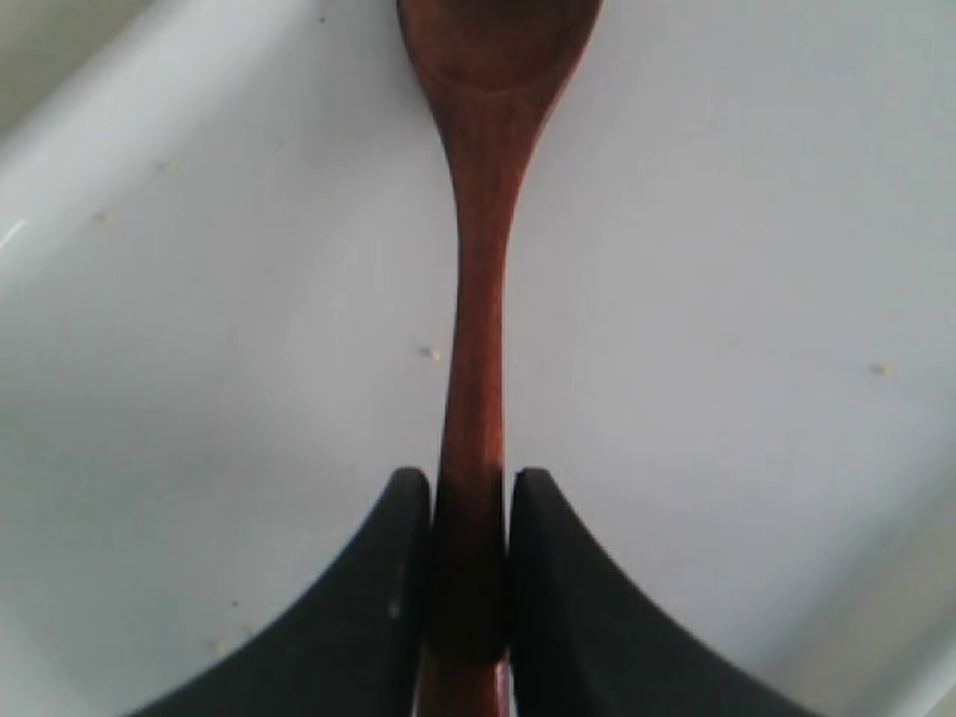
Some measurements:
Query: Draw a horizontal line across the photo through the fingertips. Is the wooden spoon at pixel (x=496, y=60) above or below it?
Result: Above.
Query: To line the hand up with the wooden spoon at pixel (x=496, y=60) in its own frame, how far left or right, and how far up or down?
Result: Right: 0.5 cm, up: 7.1 cm.
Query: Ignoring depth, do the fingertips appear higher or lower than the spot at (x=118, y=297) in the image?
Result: Lower.
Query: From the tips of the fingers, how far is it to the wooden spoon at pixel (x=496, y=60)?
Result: 8.3 cm.
